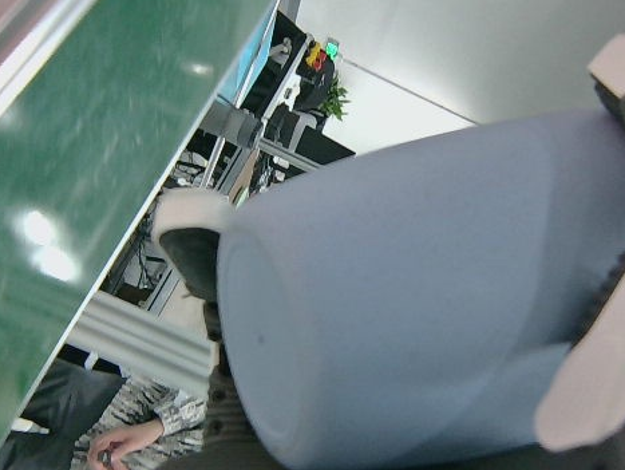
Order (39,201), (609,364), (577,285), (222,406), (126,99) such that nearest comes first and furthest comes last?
(609,364) < (577,285) < (222,406) < (39,201) < (126,99)

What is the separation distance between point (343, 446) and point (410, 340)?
2.0cm

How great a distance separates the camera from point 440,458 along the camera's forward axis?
0.098 m

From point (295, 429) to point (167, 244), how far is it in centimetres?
6.9

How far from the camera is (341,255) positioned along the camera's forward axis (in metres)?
0.094

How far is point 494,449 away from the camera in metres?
0.099

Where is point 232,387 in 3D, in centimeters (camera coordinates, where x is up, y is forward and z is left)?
(-3.2, 13.0, 1.7)

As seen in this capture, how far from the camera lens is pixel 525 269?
9.4 cm

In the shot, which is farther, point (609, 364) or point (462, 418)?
point (462, 418)

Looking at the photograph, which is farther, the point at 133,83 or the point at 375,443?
the point at 133,83

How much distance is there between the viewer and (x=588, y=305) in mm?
95

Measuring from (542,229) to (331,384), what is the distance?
0.041 metres

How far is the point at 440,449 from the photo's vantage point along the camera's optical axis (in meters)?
0.097

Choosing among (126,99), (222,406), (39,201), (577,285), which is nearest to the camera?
(577,285)

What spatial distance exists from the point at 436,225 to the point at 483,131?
22 mm

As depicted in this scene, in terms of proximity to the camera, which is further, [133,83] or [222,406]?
[133,83]

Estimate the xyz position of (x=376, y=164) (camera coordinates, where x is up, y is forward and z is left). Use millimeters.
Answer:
(12, 104, -11)

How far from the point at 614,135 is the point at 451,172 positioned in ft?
0.095

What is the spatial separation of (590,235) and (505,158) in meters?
0.018

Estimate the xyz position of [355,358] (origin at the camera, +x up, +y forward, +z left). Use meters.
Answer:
(-0.018, 0.091, -0.006)

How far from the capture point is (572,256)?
0.095 metres

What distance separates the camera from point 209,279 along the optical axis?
0.157 metres

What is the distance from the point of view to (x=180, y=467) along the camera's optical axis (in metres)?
0.104
